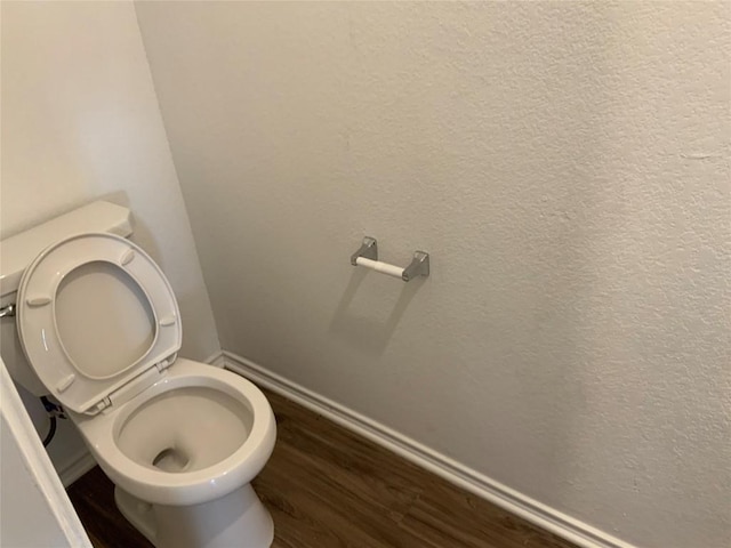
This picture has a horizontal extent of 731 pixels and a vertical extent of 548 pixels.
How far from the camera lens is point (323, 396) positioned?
77.4 inches

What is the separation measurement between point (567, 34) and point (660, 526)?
3.52 ft

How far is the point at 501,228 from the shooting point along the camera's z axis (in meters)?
1.26

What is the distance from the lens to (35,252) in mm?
1406

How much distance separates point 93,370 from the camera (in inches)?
59.0

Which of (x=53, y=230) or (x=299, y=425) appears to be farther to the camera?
(x=299, y=425)

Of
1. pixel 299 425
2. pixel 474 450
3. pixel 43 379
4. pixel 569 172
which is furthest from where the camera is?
pixel 299 425

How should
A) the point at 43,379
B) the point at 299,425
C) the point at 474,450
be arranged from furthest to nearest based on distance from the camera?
the point at 299,425
the point at 474,450
the point at 43,379

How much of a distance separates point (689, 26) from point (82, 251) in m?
1.28

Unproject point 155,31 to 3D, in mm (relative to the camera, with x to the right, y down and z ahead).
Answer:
(-540, -626, 1614)

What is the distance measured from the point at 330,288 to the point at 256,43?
0.64 m

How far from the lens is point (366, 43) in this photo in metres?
1.25

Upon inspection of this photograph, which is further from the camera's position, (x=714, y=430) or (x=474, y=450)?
(x=474, y=450)

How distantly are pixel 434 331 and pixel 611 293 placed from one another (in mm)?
456

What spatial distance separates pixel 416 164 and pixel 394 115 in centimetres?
11

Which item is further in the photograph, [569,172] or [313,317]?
[313,317]

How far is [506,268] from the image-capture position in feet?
4.27

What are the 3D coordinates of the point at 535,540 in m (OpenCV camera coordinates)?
(0.43, 0.67, 1.58)

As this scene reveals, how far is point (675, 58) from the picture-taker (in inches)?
37.0

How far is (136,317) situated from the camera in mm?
1567

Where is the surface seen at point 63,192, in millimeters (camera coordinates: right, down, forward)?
(-772, -209, 1600)

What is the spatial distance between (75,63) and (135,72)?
0.17m

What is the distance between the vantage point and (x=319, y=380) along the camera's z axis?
195cm
